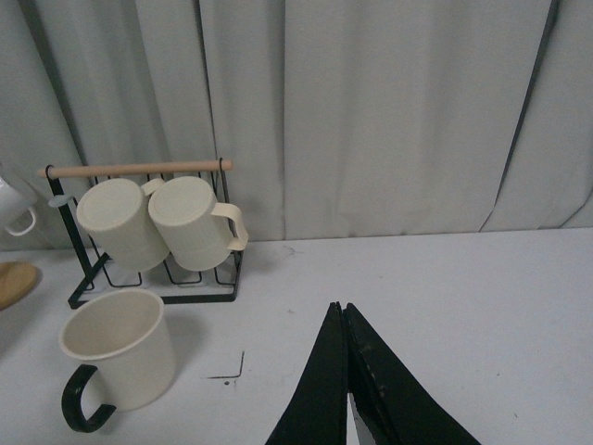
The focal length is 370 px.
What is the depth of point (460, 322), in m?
0.460
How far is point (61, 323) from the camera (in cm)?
47.4
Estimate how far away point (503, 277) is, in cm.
53.7
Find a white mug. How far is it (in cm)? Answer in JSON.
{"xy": [112, 212], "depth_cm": 40.4}
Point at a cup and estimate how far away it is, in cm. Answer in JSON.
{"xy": [116, 334], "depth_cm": 39.4}
